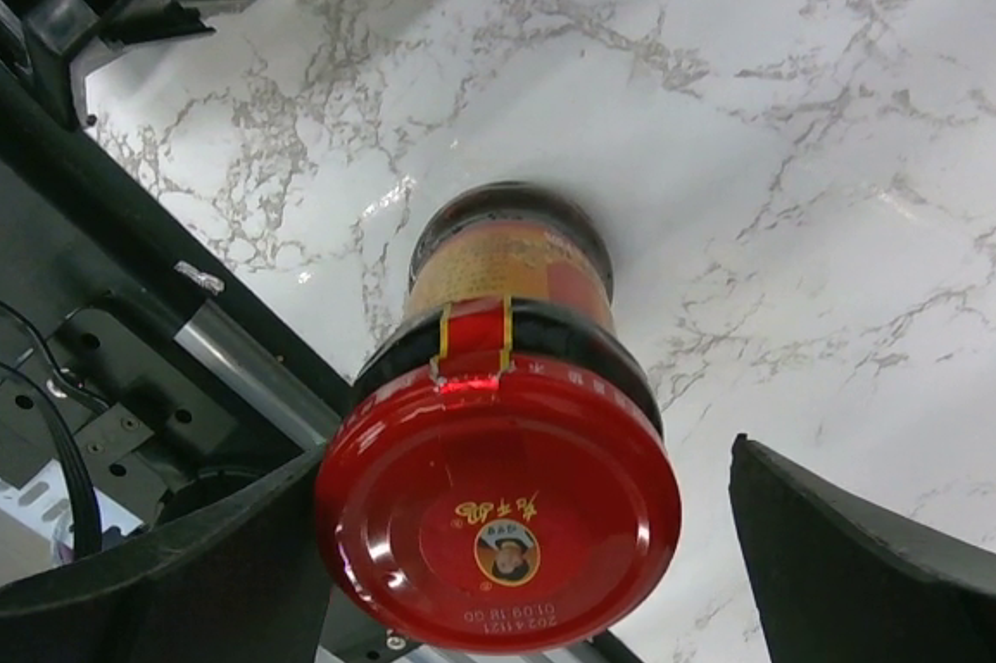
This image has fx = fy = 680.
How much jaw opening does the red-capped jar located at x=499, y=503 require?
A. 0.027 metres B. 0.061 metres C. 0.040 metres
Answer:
B
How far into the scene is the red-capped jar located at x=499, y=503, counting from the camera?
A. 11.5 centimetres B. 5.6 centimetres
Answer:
A
